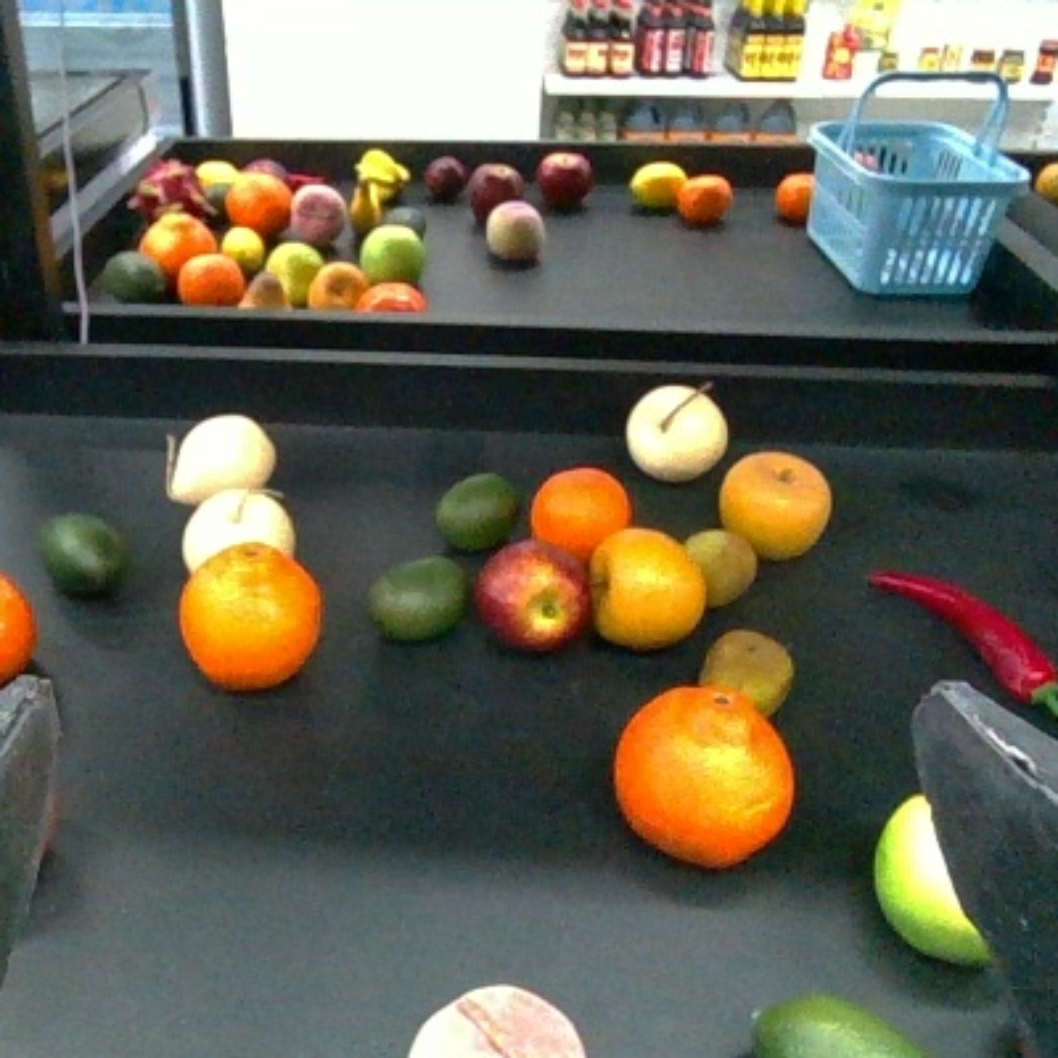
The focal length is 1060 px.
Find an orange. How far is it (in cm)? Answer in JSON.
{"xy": [704, 786], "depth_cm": 58.0}
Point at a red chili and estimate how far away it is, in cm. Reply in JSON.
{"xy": [1030, 675], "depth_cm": 72.0}
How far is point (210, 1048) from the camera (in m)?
0.523
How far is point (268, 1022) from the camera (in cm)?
53.5
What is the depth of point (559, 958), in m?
0.561
